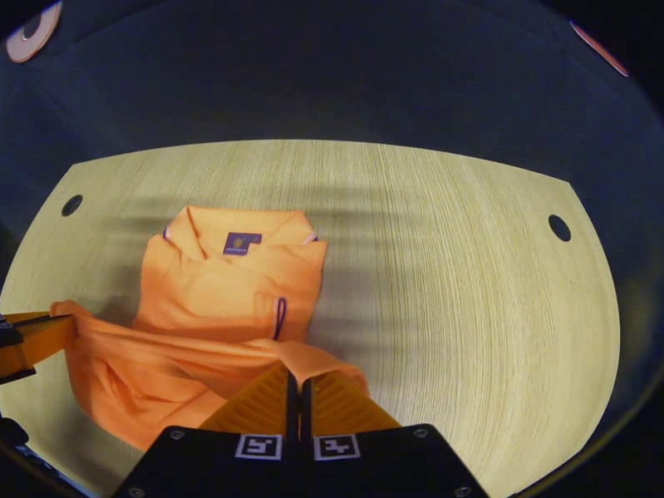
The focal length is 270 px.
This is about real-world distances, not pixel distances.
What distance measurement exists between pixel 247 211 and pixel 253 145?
0.546 feet

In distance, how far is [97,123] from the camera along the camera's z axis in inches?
10.78

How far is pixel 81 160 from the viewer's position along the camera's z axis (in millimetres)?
359

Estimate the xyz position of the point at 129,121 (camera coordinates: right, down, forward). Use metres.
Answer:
(-0.322, -0.244, 0.295)

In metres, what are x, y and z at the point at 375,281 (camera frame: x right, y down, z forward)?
(0.043, 0.036, 0.259)

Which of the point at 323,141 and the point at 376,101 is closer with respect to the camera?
the point at 376,101

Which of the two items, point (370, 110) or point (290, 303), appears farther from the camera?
point (370, 110)

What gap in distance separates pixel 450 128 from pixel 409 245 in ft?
0.727

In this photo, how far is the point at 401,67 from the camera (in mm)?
240

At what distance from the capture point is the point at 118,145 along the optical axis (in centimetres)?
34.4

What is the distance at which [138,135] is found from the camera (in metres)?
0.331

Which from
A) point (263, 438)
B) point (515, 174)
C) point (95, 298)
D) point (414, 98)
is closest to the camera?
point (263, 438)

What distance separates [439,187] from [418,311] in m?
0.203

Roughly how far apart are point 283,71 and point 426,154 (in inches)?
10.04

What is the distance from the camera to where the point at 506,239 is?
29.8 centimetres

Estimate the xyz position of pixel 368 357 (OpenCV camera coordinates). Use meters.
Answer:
(0.035, 0.107, 0.216)

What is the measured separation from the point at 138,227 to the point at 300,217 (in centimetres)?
21.8

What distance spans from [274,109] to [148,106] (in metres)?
0.201

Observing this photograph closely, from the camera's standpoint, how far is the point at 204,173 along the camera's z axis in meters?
0.342

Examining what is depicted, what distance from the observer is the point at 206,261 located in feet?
0.803

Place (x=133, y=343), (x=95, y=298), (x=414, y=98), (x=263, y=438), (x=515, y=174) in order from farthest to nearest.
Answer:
(x=515, y=174) > (x=414, y=98) > (x=95, y=298) > (x=133, y=343) > (x=263, y=438)

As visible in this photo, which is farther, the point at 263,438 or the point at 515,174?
the point at 515,174

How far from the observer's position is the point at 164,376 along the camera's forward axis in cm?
16.0
